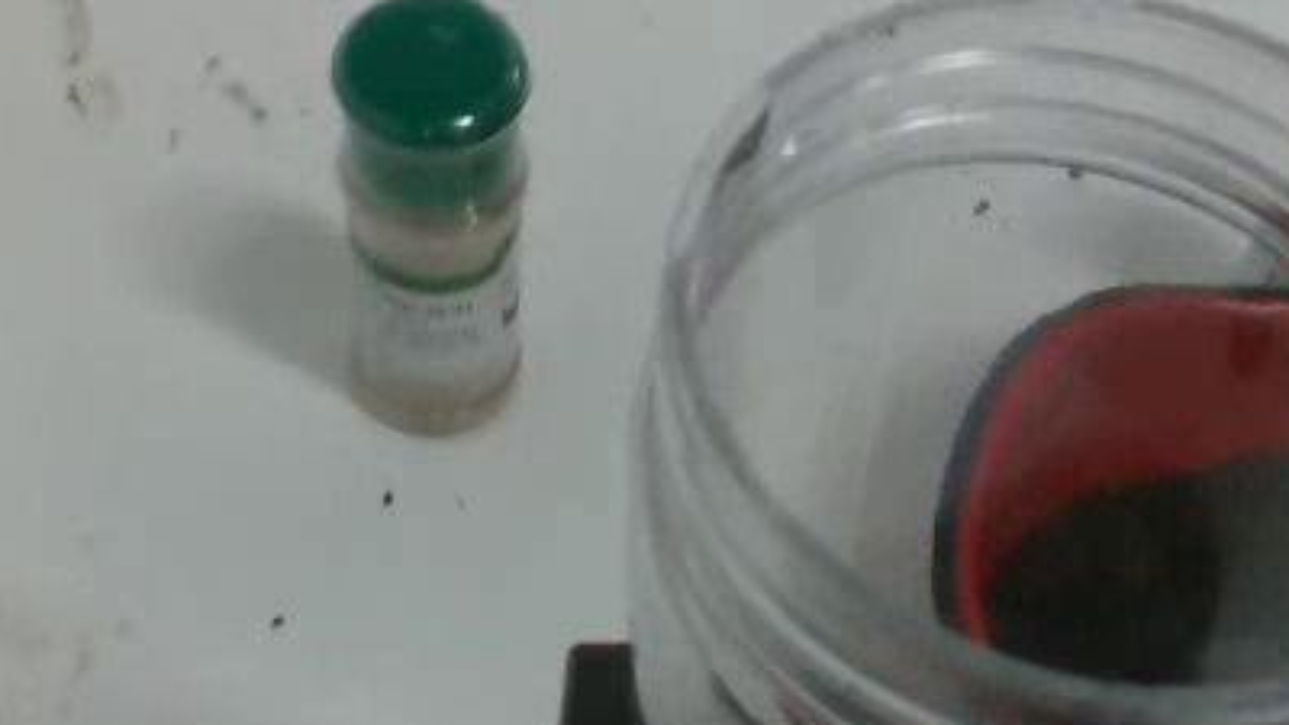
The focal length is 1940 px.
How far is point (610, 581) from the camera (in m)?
0.428
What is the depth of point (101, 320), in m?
0.451
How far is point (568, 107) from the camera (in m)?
0.493
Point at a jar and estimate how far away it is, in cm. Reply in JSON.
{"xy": [426, 72], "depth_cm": 36.2}
